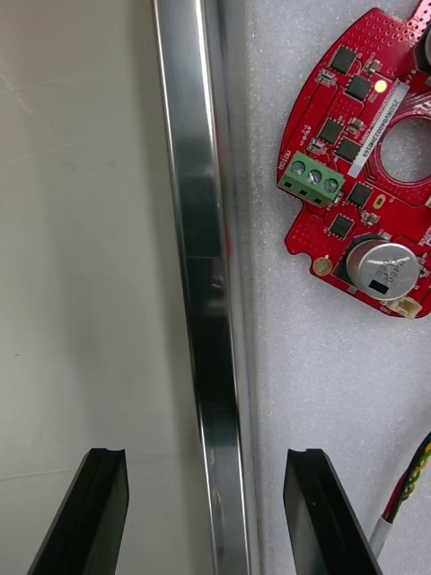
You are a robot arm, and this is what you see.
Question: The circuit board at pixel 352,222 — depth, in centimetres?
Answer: Roughly 10.7cm

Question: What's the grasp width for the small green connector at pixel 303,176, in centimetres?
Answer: Roughly 1.1cm

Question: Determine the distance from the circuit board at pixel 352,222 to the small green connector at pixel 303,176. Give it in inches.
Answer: Roughly 0.9in

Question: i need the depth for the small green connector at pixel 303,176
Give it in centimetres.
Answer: Roughly 9.8cm

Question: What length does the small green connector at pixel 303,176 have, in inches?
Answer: Roughly 0.6in

